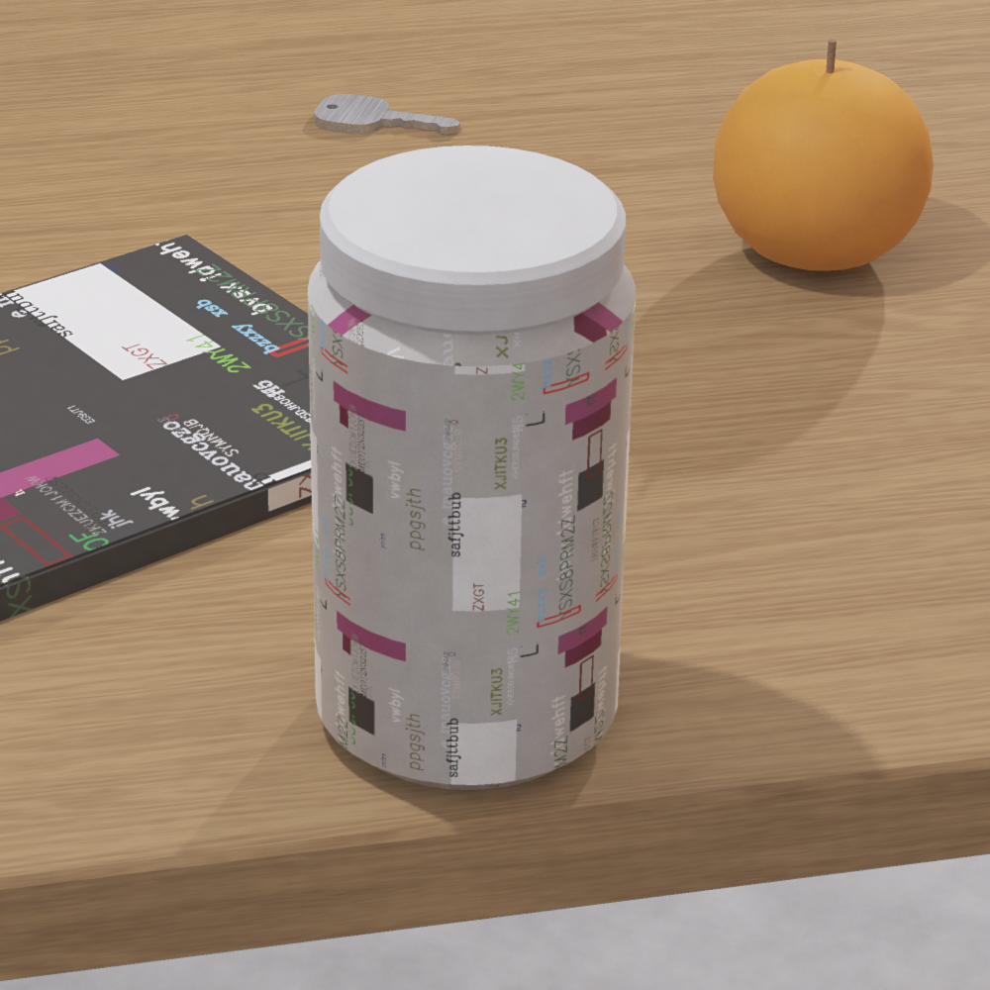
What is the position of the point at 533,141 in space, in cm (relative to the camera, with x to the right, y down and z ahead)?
(1.3, -12.0, 101.7)

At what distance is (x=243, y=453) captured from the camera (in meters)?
0.816

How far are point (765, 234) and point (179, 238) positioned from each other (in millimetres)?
180

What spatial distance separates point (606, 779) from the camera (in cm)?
71.0

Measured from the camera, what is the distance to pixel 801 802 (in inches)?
28.05

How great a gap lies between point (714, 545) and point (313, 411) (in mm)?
161

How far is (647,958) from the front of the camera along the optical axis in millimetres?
1988

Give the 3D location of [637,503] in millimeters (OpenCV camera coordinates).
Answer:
(39, 2, 817)

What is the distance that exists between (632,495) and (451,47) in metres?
0.314

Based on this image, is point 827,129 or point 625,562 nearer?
point 625,562

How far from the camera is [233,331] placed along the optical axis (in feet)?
2.875

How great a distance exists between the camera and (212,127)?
1.023 metres

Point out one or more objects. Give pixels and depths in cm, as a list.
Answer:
- jar (469, 462): 65.2 cm

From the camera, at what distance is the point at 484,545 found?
664 mm

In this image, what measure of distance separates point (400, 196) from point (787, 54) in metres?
0.447

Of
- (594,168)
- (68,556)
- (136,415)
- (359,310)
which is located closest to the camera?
(359,310)

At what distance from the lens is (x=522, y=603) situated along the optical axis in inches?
26.54

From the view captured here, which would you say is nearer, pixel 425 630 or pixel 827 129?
pixel 425 630
